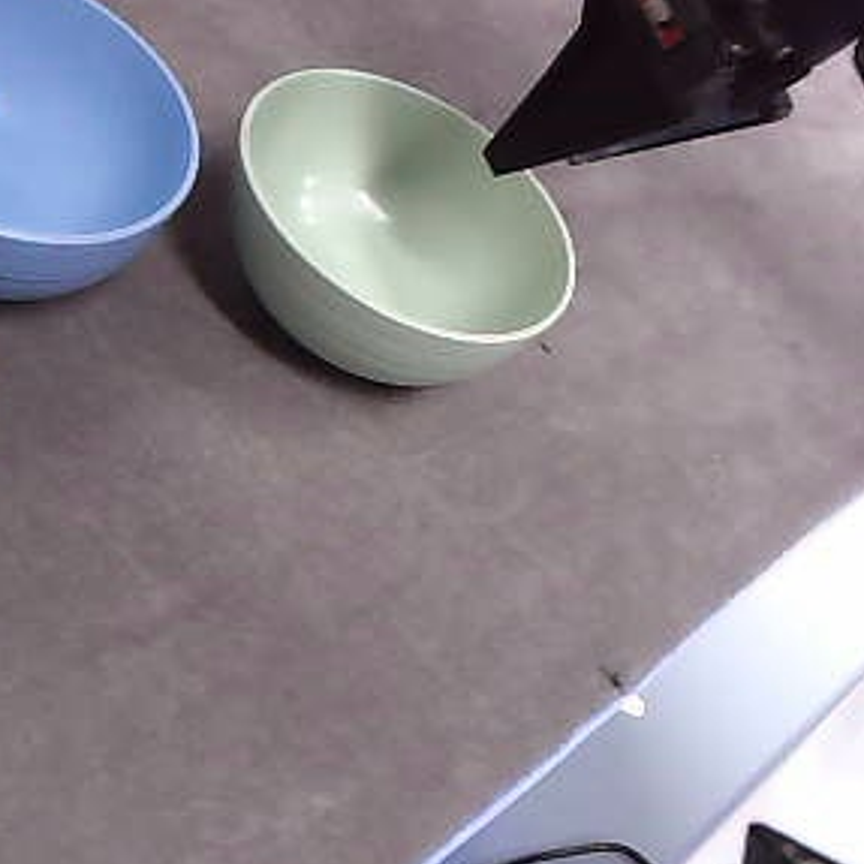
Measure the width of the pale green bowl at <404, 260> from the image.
5.4 in
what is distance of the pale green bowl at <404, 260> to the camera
22.3 in
